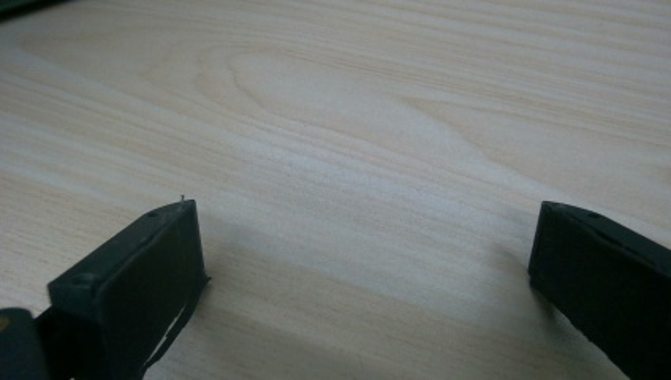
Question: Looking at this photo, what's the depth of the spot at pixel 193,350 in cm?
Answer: 8.9cm

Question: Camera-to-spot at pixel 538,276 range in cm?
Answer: 9.1cm

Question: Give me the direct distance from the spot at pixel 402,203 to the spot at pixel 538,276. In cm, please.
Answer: 4.1cm

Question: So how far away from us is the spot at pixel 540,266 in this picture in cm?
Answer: 8.7cm

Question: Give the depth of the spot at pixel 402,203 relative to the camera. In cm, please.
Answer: 10.7cm

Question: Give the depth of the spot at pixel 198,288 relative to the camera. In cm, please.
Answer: 9.4cm

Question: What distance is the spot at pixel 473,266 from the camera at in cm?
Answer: 9.8cm

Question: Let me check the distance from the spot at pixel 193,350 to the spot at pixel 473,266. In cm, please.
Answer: 7.9cm

